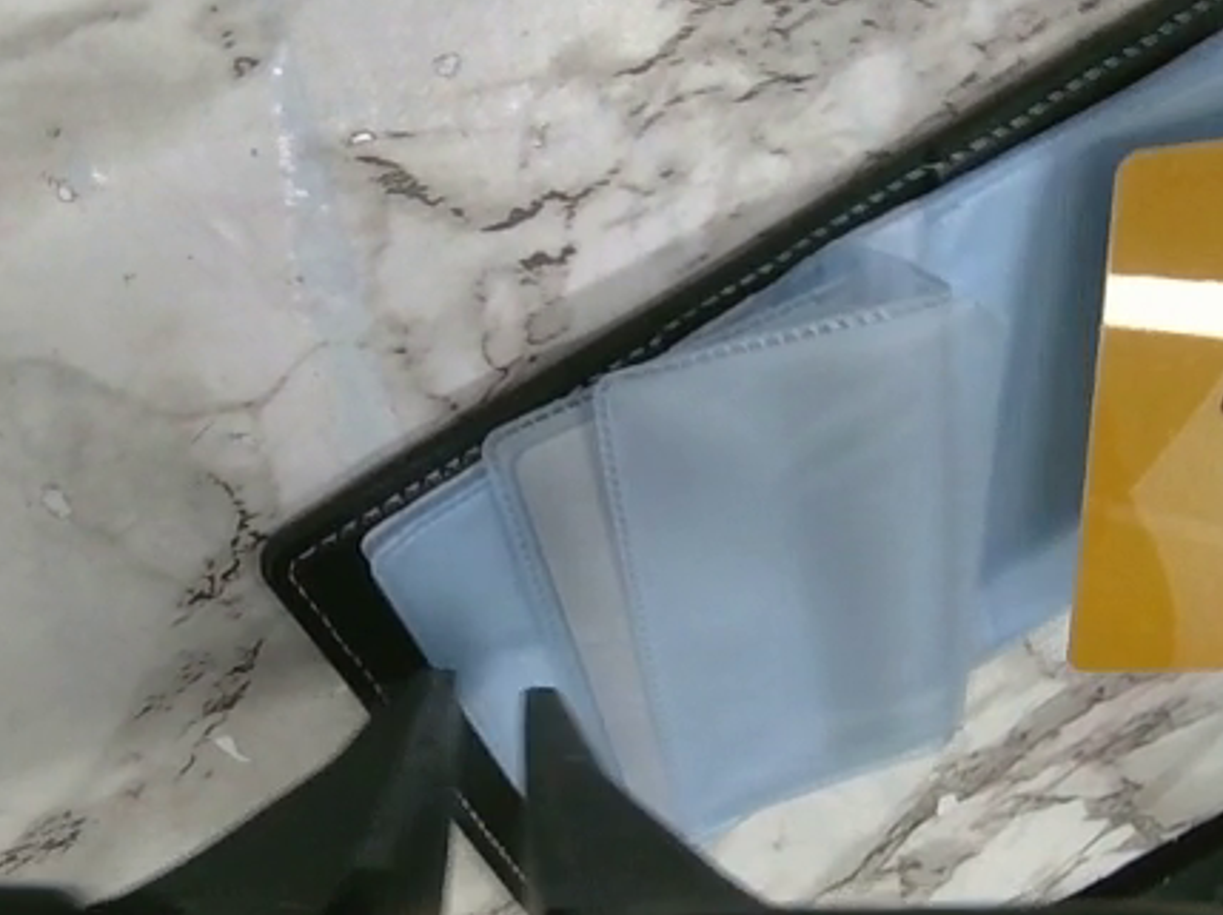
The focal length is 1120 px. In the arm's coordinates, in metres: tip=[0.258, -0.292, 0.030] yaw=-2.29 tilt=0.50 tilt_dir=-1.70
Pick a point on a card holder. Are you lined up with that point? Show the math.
Card holder: at (326, 571)
Where the gripper would land: (455, 675)
Offset right in the picture ≈ -0.015 m
Offset up in the picture ≈ 0.019 m
Picture right, in the arm's axes = (cos(yaw), sin(yaw)) = (cos(-2.29), sin(-2.29)) = (-0.659, -0.752)
Picture up, in the arm's axes = (-sin(yaw), cos(yaw)) = (0.752, -0.659)
Move = offset right × picture right + offset up × picture up = -0.015 × (-0.659, -0.752) + 0.019 × (0.752, -0.659) = (0.024, -0.001) m
Goal = tip + move = (0.258, -0.292) + (0.024, -0.001) = (0.282, -0.293) m
Length of the move = √(0.024² + (-0.001)²) = 0.024 m
Lined up (within 0.02 m)? 0.024 ≥ 0.02, so no
